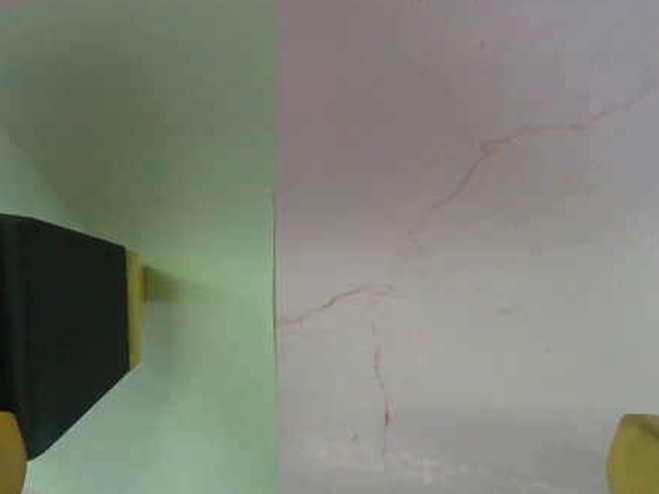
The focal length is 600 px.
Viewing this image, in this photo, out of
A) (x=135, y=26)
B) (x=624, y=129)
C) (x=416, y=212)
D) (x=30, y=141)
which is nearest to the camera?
(x=624, y=129)

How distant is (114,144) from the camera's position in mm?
201

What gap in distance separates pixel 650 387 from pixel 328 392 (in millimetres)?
81

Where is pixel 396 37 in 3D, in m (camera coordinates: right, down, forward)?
(0.017, -0.053, 0.149)

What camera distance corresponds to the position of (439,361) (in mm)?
154

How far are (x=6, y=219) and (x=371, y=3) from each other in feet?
0.34

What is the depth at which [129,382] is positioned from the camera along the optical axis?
0.21 m

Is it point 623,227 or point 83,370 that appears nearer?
point 623,227

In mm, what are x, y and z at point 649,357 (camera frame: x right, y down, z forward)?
(69, 24, 131)

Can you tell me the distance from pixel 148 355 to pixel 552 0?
16.3 cm

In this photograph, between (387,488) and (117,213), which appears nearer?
(387,488)

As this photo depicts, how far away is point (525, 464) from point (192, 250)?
0.11 metres

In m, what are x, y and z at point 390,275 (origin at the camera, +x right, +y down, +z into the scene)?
(0.016, 0.008, 0.158)

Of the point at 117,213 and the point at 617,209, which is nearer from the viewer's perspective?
the point at 617,209

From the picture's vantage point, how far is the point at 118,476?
21.9 centimetres

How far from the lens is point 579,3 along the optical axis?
0.13m

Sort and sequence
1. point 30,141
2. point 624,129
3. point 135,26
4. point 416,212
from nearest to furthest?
point 624,129 < point 416,212 < point 135,26 < point 30,141

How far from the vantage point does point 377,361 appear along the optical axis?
0.16 meters

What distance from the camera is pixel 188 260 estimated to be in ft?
0.63

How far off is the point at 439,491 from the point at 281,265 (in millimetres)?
75

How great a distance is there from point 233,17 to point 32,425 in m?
0.12

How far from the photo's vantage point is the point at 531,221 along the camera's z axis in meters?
0.14

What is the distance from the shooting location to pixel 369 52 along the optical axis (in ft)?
0.50
